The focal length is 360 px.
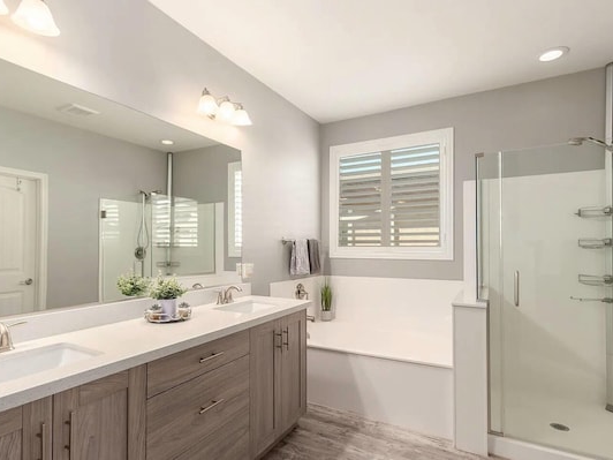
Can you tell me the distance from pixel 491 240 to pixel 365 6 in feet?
5.73

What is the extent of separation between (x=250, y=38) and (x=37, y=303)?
6.59 feet

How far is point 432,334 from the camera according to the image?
3.44 meters

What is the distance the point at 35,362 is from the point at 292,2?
2.17 m

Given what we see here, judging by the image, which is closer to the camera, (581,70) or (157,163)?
(157,163)

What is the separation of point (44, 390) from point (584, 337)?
3.14m

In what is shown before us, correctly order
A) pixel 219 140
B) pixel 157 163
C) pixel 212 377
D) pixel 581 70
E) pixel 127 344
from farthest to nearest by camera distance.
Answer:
pixel 581 70 > pixel 219 140 > pixel 157 163 > pixel 212 377 > pixel 127 344

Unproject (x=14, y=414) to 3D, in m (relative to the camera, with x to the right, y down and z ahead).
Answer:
(-0.79, 0.50, 0.91)

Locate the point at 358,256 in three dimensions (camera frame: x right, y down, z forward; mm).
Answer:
(545, 282, 3854)

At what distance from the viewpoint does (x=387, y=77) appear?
3.03 meters

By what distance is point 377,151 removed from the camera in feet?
12.5

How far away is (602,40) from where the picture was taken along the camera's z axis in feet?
8.49

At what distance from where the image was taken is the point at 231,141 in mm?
2645

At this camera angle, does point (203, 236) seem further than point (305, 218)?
No

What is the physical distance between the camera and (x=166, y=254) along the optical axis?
2.09 metres

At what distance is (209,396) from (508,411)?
1.95 meters

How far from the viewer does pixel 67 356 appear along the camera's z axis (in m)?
1.34

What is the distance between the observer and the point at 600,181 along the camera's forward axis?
268cm

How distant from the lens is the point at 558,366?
8.43ft

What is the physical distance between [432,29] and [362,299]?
2.49 meters

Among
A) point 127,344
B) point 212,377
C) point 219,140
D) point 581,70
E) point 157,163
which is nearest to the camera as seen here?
point 127,344

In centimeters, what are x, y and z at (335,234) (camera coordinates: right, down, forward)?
(31, 5, 400)

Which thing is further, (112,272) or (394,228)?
(394,228)
